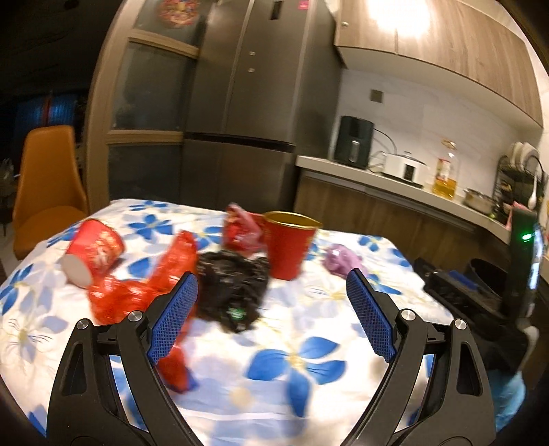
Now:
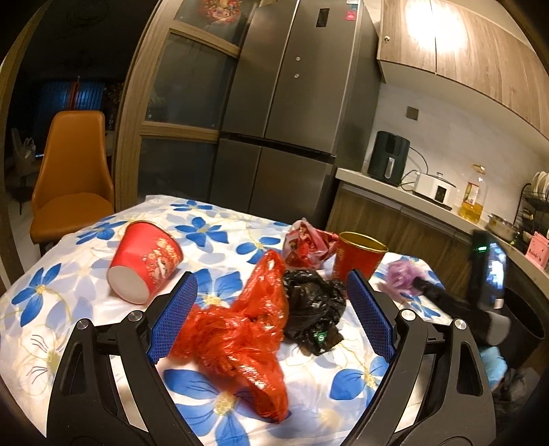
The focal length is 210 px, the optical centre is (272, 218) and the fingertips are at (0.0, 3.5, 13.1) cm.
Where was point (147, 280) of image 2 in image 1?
[89, 265]
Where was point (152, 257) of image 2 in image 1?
[94, 246]
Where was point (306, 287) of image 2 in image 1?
[218, 264]
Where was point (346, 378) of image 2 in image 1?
[267, 358]
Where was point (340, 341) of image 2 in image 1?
[257, 319]
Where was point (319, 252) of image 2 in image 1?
[252, 234]
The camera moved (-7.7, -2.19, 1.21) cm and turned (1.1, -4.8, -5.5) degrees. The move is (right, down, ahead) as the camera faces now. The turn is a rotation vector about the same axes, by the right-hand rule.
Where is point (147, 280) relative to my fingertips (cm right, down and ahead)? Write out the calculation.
In image 1: (89, 265)
Lens distortion: too large to triangulate
Depth by eye ≈ 16.5 cm
Right of the camera ≈ -11.7 cm
Down from the camera ≈ 5.8 cm
Offset = (right, down, depth) − fingertips = (-11.7, 5.8, 16.5) − (0.0, 3.5, 13.1) = (-11.7, 2.3, 3.4) cm
Between the fingers? no
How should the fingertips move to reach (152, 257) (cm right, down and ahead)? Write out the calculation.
In image 1: (94, 246)
Lens distortion: too large to triangulate
Depth by eye ≈ 18.7 cm
Right of the camera ≈ -12.2 cm
Down from the camera ≈ 4.0 cm
Offset = (right, down, depth) − fingertips = (-12.2, 4.0, 18.7) − (0.0, 3.5, 13.1) = (-12.2, 0.5, 5.6) cm
Between the fingers? no
